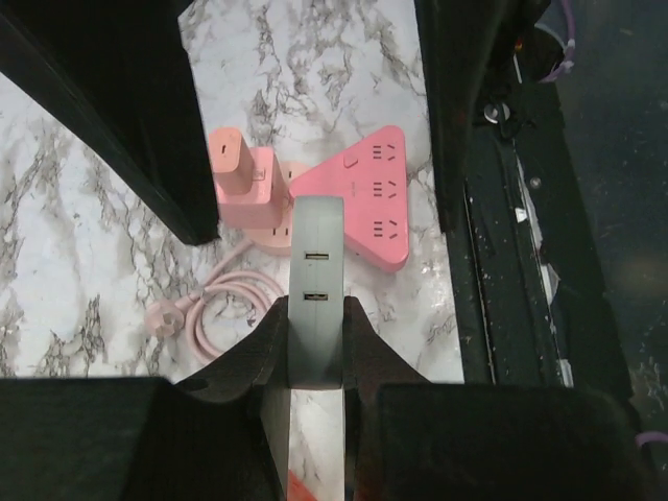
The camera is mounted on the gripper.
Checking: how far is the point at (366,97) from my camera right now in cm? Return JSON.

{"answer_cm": 50.4}

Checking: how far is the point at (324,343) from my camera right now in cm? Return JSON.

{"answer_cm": 9.9}

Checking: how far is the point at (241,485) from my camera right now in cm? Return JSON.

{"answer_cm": 5.5}

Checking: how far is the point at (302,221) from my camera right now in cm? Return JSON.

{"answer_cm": 12.9}

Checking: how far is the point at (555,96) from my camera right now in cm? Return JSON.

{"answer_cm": 49.1}

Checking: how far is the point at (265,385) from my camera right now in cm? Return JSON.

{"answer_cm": 7.4}

